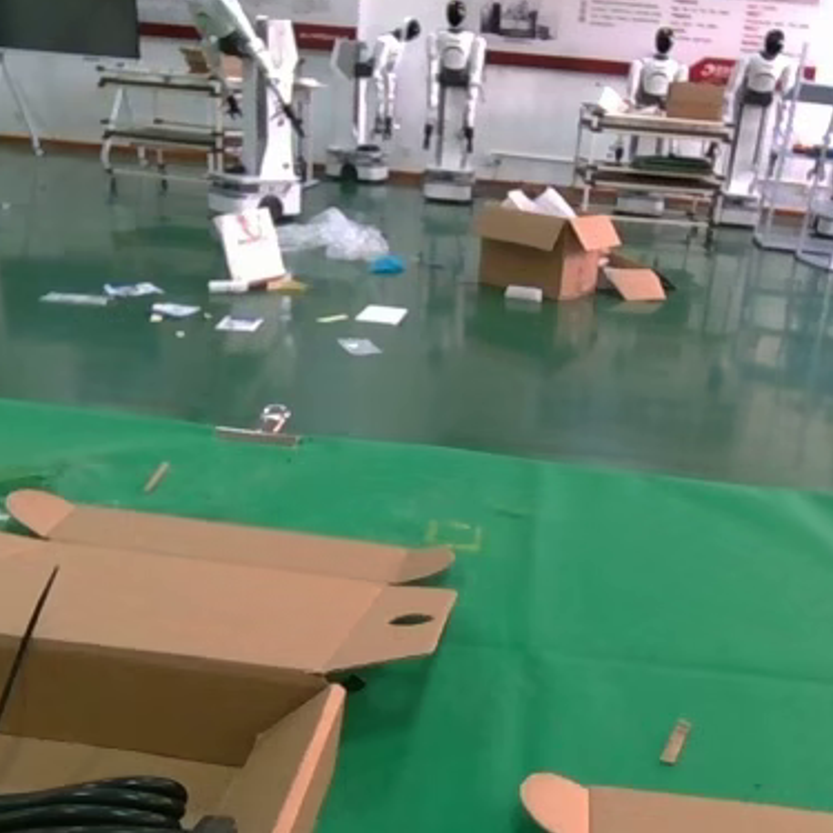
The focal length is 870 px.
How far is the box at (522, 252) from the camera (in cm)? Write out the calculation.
Physical size ≈ 55.0 cm
Edges: (480, 248), (597, 259)
Size in pixels = √((597 − 480)² + (259 − 248)²) = 118 px
Distance from the camera = focal length × physical size / size in pixels = 870 × 55.0 / 118 = 405.5 cm
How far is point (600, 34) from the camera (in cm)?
530.8
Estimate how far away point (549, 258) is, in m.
3.957
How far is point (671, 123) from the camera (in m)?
5.008
